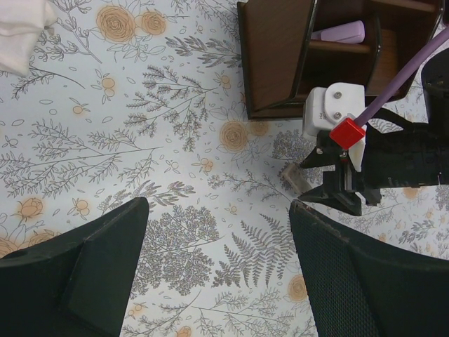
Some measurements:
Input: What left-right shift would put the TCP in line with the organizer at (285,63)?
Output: 0.068 m to the right
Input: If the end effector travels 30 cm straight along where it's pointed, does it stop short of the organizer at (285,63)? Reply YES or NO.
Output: NO
